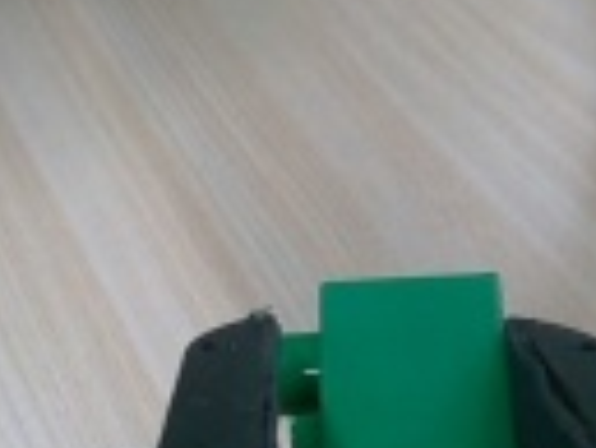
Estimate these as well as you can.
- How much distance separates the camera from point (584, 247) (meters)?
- It's about 0.211 m away.
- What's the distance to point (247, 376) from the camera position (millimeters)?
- 92 mm from the camera.
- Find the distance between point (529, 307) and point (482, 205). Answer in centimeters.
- The distance is about 2.7 cm.
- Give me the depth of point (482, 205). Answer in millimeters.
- Somewhere near 219 mm.
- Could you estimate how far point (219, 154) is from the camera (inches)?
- 9.3 in or so.
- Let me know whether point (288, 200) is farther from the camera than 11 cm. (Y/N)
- Y
